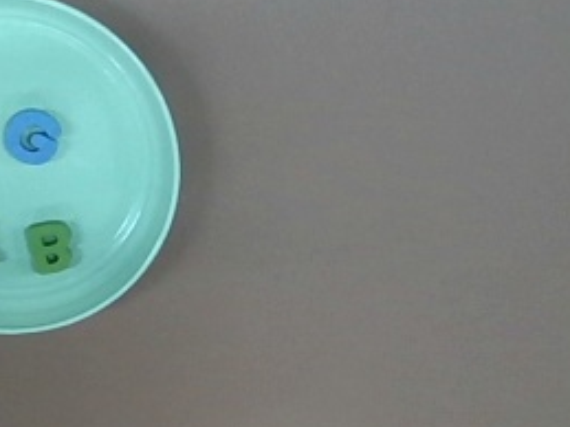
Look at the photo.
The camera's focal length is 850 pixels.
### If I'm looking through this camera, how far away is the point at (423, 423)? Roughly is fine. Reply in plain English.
About 58 cm from the camera.

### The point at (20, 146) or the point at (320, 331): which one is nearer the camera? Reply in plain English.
the point at (20, 146)

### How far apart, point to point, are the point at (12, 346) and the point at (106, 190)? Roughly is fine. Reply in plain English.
About 12 cm, straight-line.

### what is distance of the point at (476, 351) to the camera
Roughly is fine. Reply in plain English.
Around 57 cm.

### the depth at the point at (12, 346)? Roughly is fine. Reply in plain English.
Roughly 52 cm from the viewpoint.

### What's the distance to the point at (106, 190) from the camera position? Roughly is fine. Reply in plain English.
Close to 50 cm.

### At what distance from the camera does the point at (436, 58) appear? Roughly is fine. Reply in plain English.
Roughly 51 cm from the viewpoint.

